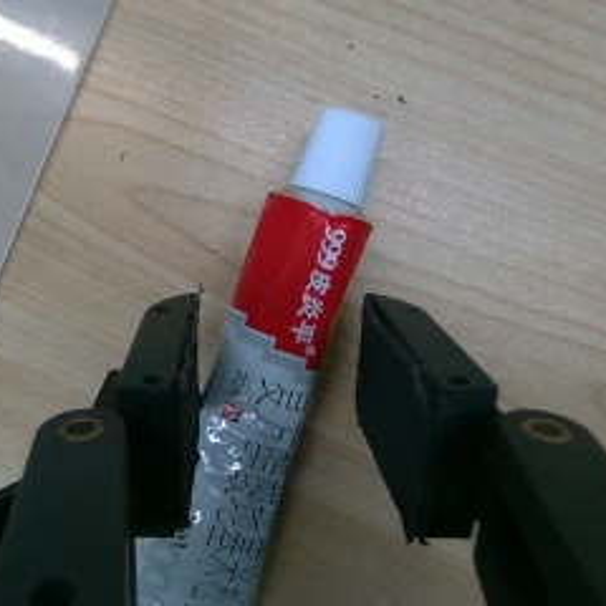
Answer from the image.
If the image were rotated 180 degrees in its own plane, which side of the white cap at (334, 172) would the tube be on, right or left? -> right
Which side of the tube is the inner side, facing the white cap at (334, 172), in the image, right or left? -> right
